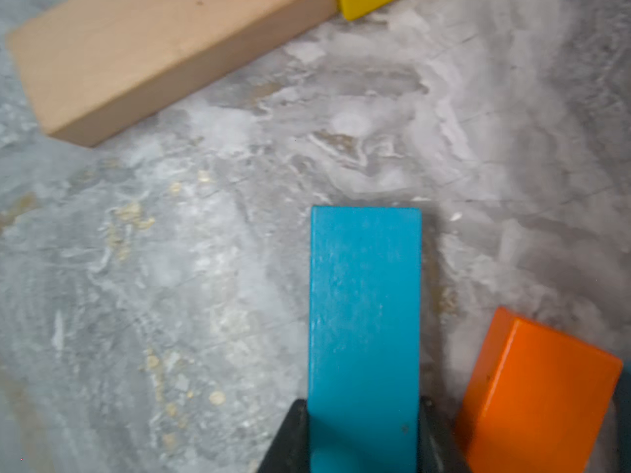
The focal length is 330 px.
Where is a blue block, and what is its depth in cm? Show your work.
Pixel: (365, 241)
Endpoints: (309, 368), (418, 369)
Size in the image = sqrt((418 - 309)^2 + (369 - 368)^2) = 109 px
True size ≈ 2.8 cm
Depth = focal length * true size / size in the image = 330 * 2.8 / 109 = 8.5 cm
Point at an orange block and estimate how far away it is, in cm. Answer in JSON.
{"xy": [539, 391], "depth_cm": 8.2}
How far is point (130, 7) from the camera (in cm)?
8.9
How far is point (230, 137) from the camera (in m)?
0.10
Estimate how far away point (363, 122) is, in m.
0.10
